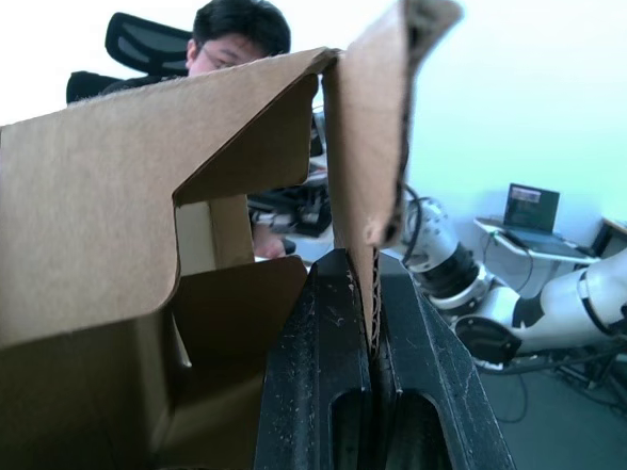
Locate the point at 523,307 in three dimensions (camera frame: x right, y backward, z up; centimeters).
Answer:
(20.5, -41.2, -7.1)

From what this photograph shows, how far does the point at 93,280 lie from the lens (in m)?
0.070

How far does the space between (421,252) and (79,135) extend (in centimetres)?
38.2

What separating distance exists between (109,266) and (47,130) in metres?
0.026

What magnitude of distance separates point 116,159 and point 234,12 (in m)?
0.964

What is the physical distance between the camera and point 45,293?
7.1 cm

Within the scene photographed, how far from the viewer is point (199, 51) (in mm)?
966

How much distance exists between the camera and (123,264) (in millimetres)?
70

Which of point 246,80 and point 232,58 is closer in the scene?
point 246,80

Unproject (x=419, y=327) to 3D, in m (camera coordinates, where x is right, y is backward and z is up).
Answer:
(0.017, -0.067, -0.015)

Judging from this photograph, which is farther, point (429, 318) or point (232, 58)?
point (232, 58)

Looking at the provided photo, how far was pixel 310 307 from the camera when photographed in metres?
0.071

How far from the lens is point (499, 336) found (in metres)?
0.415

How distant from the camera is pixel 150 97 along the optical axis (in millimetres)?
71

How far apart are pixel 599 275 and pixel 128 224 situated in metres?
0.402

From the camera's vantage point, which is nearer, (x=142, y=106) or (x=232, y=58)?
(x=142, y=106)

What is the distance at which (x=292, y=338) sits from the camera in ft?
0.220

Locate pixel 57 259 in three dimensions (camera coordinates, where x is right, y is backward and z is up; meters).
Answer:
(-0.044, -0.071, -0.004)

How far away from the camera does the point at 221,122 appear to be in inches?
2.73

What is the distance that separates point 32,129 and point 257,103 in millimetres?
40

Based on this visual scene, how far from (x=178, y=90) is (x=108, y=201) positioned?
0.022 meters
